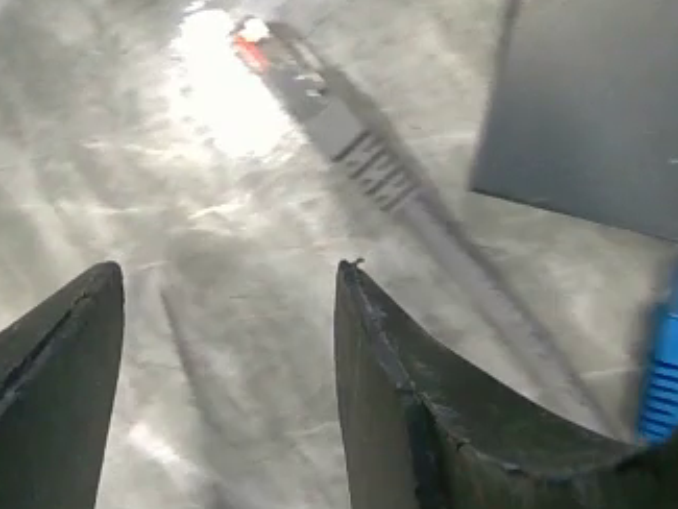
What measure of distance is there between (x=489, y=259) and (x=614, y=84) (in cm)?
4.4

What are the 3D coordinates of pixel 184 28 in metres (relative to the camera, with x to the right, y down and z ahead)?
(-0.030, -0.044, 0.154)

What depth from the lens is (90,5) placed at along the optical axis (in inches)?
6.15

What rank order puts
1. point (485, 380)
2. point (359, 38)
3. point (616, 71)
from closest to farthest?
point (485, 380) → point (616, 71) → point (359, 38)

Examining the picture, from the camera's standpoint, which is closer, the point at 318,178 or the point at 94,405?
the point at 94,405

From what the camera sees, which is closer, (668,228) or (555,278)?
(668,228)

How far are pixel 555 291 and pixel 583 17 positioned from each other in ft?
0.175

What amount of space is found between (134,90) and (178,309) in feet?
0.148

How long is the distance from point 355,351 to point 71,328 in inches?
1.51

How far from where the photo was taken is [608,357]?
6.15 inches

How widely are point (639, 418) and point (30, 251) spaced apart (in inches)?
4.81

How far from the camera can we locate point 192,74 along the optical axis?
156mm

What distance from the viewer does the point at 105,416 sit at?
0.132 metres

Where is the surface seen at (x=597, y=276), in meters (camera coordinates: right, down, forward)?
(0.046, 0.004, 0.154)

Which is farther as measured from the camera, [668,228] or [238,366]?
[238,366]

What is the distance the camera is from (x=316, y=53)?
0.499 ft

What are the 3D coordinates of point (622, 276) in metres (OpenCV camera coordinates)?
(0.050, 0.004, 0.153)

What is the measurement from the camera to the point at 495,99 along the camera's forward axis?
125 mm

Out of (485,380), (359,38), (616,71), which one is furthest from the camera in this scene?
(359,38)

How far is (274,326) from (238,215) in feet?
0.076

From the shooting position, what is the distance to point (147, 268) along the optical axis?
0.543 ft

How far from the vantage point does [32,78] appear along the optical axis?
0.161m

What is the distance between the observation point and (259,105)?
0.511 feet
